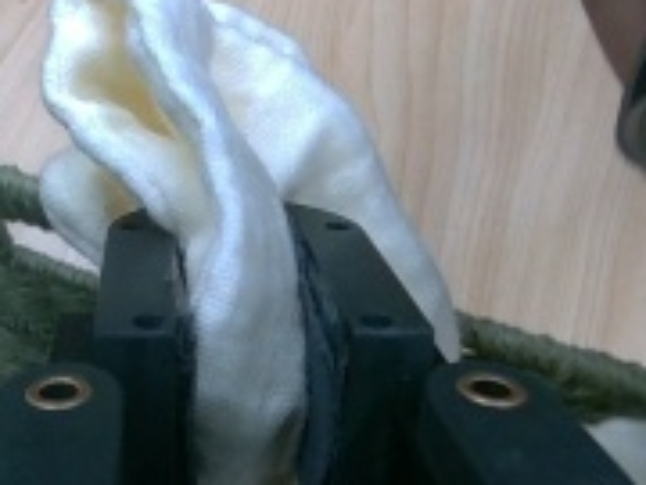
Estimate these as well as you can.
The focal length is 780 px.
camera-to-point (349, 468) distance ... 3.3 inches
point-to-point distance point (532, 267)–point (493, 256) ... 0.6 inches
viewer distance to the cloth near (227, 220) ... 3.7 inches
depth at point (493, 256) ... 12.3 inches
relative depth point (328, 249) wrt point (593, 447) ... 1.1 inches
